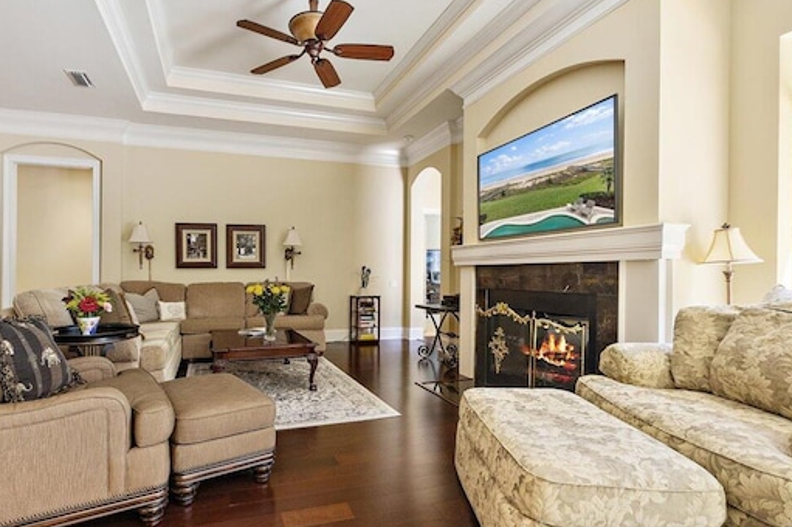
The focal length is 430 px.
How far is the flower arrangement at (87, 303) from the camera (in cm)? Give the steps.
Edge pixels: (62, 301), (110, 298)
Physical size ≈ 33.8 cm
Size in pixels = sqrt((110 - 62)^2 + (301 - 298)^2) = 48 px
Distance = focal length * physical size / size in pixels = 430 * 33.8 / 48 = 302.8 cm
